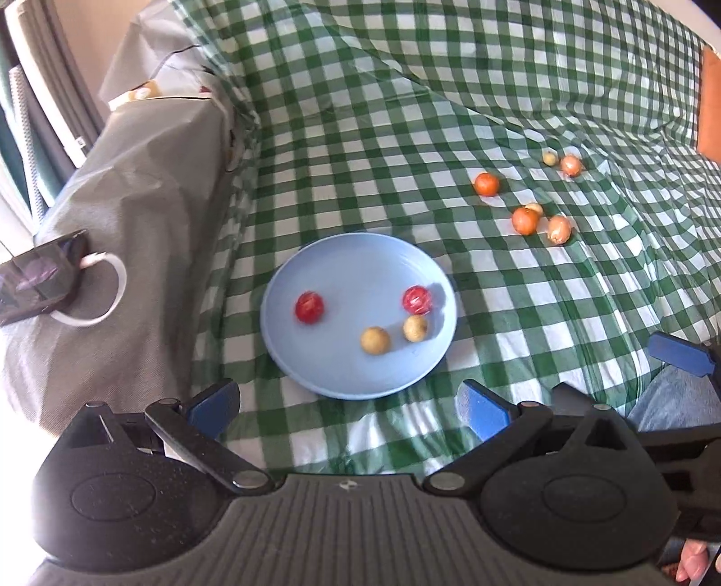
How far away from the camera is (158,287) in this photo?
0.882 ft

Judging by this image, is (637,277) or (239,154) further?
(239,154)

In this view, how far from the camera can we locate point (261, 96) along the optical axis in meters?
0.53

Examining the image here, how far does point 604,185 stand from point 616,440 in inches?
23.57

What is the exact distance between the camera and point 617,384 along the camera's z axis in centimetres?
28.0

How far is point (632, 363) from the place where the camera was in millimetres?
288

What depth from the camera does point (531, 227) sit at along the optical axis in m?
0.40

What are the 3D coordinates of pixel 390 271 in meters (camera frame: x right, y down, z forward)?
(0.044, -0.032, 0.374)

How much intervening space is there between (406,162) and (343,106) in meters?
0.18

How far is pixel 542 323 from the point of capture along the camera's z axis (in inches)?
13.08

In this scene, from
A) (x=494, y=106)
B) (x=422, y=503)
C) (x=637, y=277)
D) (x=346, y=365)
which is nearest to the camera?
(x=422, y=503)

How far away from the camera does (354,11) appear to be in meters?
0.44

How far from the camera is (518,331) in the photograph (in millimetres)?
331

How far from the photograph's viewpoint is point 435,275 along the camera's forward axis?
1.159 feet

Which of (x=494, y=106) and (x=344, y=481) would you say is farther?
(x=494, y=106)

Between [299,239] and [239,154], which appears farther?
[239,154]

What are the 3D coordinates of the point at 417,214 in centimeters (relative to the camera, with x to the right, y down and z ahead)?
(8.8, -11.3, 43.0)

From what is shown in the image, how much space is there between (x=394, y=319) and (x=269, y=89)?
0.49m

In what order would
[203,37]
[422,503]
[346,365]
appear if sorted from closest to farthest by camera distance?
[422,503] < [346,365] < [203,37]

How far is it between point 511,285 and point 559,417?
30.9 centimetres

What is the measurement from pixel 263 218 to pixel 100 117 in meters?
0.78

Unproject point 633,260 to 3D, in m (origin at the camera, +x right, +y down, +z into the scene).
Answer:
(0.423, -0.059, 0.367)

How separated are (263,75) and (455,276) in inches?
19.64
